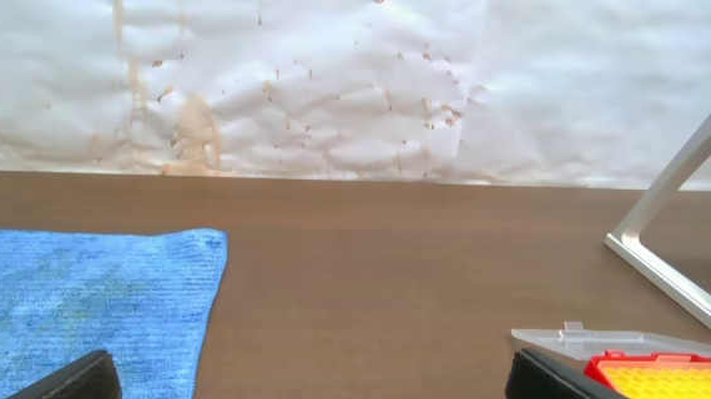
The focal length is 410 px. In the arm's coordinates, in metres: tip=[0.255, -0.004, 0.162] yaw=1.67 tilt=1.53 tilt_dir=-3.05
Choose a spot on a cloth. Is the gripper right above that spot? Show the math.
Cloth: pixel (30, 298)
Spot straight below the gripper: below the picture
Error right in the picture ≈ -0.249 m
Error up in the picture ≈ 0.203 m
Picture right, in the arm's axes = (cos(yaw), sin(yaw)) = (cos(1.67), sin(1.67)) = (-0.099, 0.995)
Picture up, in the arm's axes = (-sin(yaw), cos(yaw)) = (-0.995, -0.099)
Move = error right × picture right + error up × picture up = -0.249 × (-0.099, 0.995) + 0.203 × (-0.995, -0.099) = (-0.177, -0.268) m
New position = tip + move = (0.255, -0.004) + (-0.177, -0.268) = (0.078, -0.272) m
Length of the move = √((-0.177)² + (-0.268)²) = 0.321 m
Lined up (within 0.02 m)? 0.321 ≥ 0.02, so no
